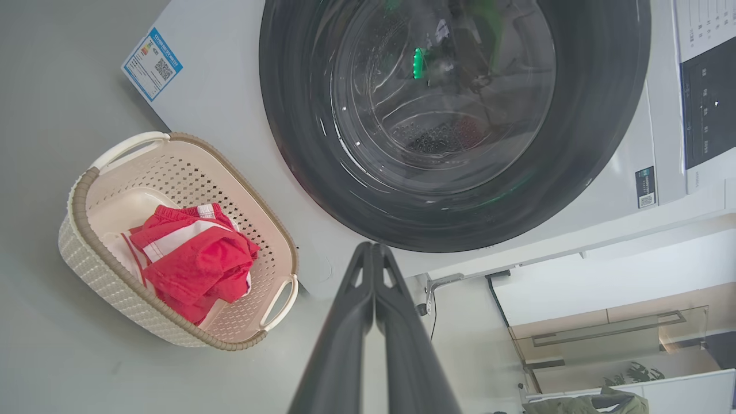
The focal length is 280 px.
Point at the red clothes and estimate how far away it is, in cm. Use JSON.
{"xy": [192, 258], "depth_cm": 36.0}
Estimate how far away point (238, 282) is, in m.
0.41
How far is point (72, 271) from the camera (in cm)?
33.2
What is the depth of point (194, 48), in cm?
41.2
